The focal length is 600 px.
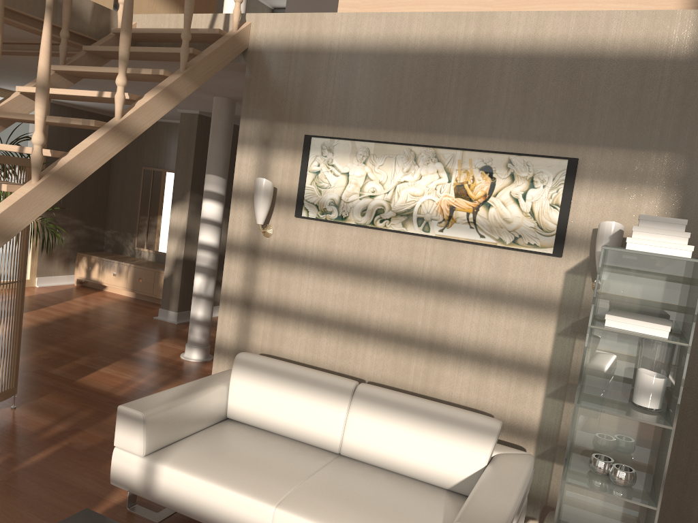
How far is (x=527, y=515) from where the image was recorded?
123 inches

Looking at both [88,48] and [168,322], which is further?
[168,322]

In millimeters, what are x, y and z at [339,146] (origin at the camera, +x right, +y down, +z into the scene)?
(-57, -664, 3474)

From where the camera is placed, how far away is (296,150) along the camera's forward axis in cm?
361

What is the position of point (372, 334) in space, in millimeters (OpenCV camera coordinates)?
(134, 418, 3445)

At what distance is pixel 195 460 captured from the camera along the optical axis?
2.74 meters

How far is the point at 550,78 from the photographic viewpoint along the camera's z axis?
2.99m

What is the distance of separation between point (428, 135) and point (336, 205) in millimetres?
660

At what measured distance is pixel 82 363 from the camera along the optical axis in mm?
5081

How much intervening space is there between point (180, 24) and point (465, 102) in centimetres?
200

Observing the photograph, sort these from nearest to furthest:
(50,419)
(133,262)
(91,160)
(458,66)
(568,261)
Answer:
(91,160) → (568,261) → (458,66) → (50,419) → (133,262)

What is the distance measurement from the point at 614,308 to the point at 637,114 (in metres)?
0.94

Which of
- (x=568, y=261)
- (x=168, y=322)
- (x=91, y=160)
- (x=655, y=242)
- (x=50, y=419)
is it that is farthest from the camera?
(x=168, y=322)

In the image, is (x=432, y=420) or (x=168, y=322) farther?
(x=168, y=322)

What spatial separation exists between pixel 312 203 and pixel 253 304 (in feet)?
2.47

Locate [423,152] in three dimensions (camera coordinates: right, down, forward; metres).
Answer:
(0.40, -0.59, 3.27)

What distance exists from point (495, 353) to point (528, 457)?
1.85 feet

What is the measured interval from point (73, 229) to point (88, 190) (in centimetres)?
59

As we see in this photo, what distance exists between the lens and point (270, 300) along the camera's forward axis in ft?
12.2

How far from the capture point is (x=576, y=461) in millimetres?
2655

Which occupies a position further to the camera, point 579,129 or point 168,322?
point 168,322

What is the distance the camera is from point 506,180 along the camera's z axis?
3.09 m

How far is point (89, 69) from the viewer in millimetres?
3432
